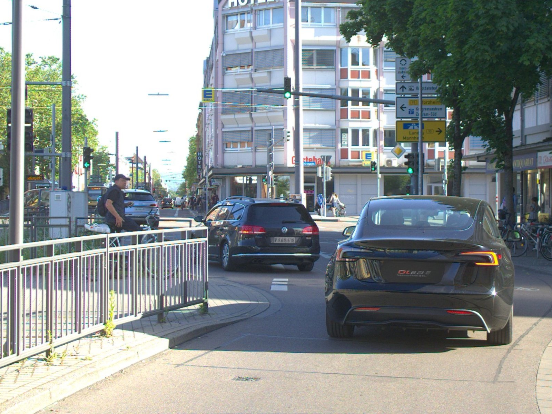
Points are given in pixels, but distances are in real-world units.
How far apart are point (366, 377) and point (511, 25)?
15.6 m

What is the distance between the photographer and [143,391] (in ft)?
29.5

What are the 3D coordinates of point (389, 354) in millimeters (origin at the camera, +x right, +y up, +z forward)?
(1063, -1370, 11108)

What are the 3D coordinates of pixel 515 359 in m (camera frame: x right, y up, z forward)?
(2.22, -1.40, 10.95)

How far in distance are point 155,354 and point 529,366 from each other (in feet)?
10.9

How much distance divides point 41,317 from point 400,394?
2839mm

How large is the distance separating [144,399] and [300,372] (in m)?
1.82

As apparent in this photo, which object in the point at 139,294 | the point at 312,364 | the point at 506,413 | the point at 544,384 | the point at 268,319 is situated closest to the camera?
the point at 506,413

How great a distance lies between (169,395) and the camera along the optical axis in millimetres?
8779

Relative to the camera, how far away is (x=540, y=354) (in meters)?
11.4

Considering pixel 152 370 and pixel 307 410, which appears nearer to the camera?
pixel 307 410

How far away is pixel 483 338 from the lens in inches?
421

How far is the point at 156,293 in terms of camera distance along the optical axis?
11955 millimetres

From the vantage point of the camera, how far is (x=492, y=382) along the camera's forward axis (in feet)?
32.0

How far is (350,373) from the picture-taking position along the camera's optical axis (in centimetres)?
996

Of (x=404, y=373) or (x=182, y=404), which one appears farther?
(x=404, y=373)

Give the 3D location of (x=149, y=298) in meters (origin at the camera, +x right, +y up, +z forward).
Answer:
(-1.26, -0.90, 11.71)

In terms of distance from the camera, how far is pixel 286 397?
29.2 ft

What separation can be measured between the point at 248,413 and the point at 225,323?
4.79m

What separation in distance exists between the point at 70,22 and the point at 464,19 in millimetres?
11683

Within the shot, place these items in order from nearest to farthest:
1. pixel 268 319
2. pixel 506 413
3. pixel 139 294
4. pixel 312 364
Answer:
pixel 506 413
pixel 312 364
pixel 139 294
pixel 268 319

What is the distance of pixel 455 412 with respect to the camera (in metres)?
8.33

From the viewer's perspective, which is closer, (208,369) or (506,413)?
(506,413)
